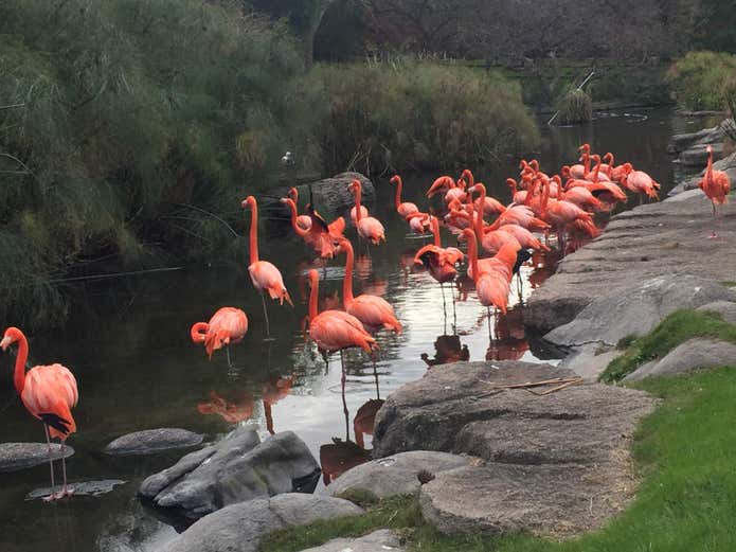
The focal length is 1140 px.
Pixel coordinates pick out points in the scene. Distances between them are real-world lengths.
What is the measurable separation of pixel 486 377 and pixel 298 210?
12435mm

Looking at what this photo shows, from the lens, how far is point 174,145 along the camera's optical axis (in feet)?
53.1

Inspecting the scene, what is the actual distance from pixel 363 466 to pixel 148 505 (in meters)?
1.70

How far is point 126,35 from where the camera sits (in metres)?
14.7

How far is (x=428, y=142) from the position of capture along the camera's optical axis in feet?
87.0

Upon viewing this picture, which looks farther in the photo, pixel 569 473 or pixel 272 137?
pixel 272 137

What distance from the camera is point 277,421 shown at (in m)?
8.46

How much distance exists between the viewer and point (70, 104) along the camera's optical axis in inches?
513

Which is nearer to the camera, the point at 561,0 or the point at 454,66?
the point at 454,66

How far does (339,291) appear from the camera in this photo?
42.4 ft

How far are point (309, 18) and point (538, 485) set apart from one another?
32030 millimetres

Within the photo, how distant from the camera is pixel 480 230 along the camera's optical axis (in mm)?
13317

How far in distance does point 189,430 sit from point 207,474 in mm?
1480

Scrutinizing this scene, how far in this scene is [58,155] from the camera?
39.3ft

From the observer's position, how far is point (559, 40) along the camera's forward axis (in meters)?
52.6

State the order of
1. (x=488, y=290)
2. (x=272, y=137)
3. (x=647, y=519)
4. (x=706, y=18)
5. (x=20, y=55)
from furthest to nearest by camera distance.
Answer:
(x=706, y=18) > (x=272, y=137) > (x=20, y=55) > (x=488, y=290) > (x=647, y=519)

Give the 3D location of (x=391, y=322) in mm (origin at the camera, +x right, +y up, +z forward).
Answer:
(188, -376, 9210)

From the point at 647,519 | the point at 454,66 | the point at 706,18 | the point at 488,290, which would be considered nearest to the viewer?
the point at 647,519

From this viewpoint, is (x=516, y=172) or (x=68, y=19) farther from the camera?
(x=516, y=172)

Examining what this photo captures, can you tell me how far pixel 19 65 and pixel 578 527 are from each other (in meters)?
9.46

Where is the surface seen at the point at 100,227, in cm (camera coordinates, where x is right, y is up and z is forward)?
(-306, 56, 1310)

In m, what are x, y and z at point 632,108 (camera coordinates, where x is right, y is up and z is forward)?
(10.61, 6.71, 45.72)

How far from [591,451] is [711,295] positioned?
3087 mm
